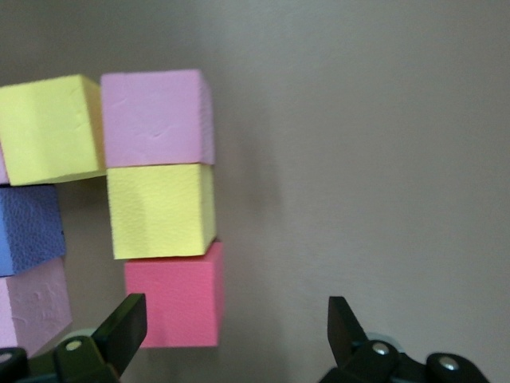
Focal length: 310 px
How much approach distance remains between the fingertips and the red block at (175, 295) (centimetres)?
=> Something like 3.9 centimetres.
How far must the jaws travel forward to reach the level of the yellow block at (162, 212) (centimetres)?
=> 3.8 centimetres from the fingertips.
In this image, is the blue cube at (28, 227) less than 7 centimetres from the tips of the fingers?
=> no
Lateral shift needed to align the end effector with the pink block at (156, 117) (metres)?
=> Roughly 0.054 metres left for the pink block at (156, 117).
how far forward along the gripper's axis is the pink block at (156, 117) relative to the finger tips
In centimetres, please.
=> Estimated 4.2 centimetres.
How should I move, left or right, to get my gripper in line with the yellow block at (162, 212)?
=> Left, no doubt.
